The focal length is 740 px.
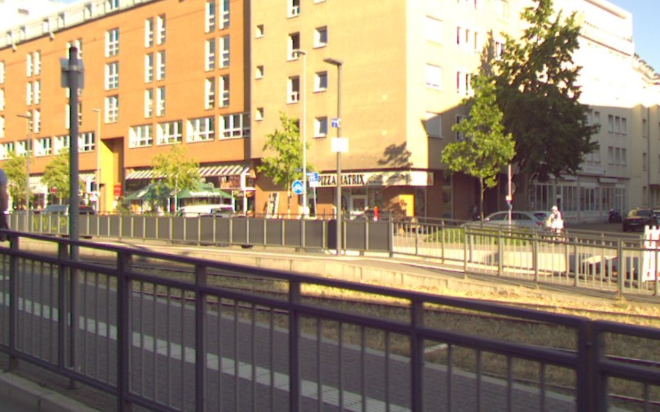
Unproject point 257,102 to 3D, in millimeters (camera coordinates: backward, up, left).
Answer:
(-49384, 6703, 4762)

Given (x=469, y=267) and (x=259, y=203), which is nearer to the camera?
(x=469, y=267)

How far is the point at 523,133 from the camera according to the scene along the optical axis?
4090cm

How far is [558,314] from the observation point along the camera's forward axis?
10.5 metres

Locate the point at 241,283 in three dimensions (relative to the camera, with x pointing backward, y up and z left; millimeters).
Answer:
(-14856, -1485, 1748)

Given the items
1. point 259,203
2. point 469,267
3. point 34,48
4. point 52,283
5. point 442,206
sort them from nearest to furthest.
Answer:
point 52,283
point 469,267
point 442,206
point 259,203
point 34,48

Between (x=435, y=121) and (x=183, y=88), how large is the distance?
21.7m

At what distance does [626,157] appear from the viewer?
67954 millimetres

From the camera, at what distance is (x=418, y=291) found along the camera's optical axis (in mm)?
13172

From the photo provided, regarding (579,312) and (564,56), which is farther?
(564,56)

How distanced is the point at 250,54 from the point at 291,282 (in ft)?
123

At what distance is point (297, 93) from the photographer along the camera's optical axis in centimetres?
4713

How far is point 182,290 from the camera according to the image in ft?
44.1

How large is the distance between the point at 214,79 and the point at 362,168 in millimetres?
15973

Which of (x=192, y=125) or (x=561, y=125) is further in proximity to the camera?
(x=192, y=125)

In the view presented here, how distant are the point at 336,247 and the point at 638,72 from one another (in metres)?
59.3

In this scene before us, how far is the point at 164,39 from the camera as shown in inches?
2270

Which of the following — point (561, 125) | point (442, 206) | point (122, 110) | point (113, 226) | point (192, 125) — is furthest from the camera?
point (122, 110)

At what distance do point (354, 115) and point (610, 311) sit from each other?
112 ft

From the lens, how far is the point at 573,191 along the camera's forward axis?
61.2 metres

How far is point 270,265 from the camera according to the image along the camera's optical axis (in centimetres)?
1639

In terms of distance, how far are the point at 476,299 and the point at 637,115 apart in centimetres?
6284

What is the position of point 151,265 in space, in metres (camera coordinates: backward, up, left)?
(-18.59, -1.42, 4.41)
